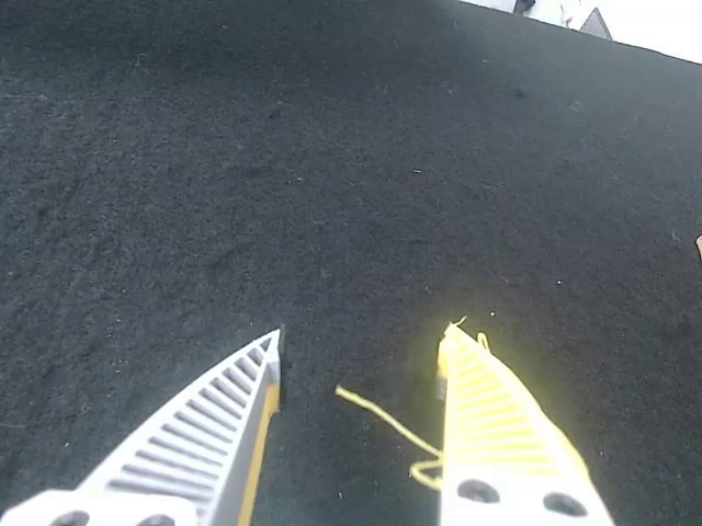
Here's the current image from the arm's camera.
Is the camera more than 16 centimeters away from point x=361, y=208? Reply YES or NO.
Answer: YES.
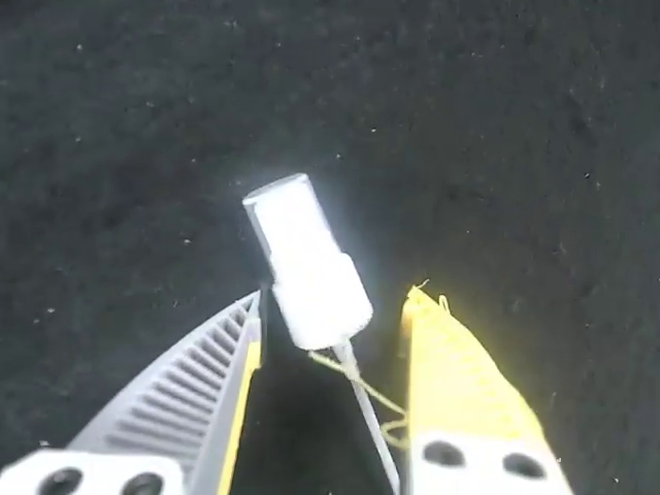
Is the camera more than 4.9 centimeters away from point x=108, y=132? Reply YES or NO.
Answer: YES.
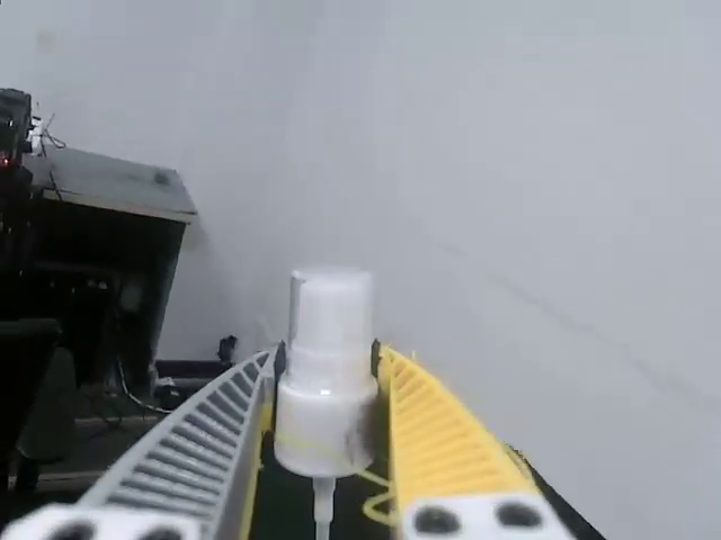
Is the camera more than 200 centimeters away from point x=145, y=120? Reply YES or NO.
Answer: NO.
